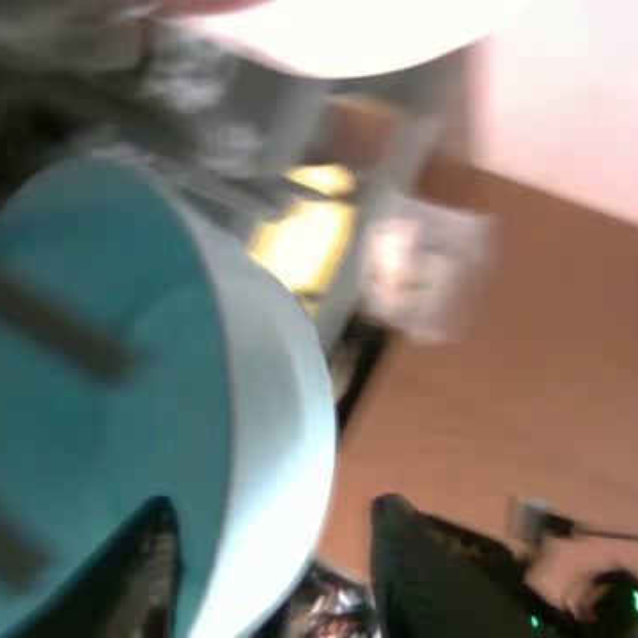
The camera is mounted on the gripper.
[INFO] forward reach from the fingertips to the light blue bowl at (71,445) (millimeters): 42
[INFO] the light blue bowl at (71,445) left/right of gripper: left
